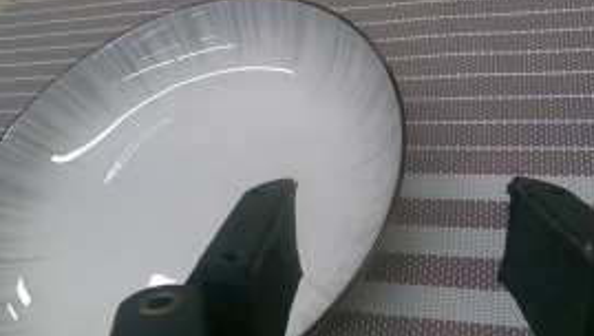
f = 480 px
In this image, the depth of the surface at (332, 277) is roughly 171 millimetres.
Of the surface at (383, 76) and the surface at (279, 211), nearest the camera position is the surface at (279, 211).
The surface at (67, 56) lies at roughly 318 millimetres from the camera.
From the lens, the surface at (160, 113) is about 246 millimetres away.
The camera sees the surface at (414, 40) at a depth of 232 millimetres.
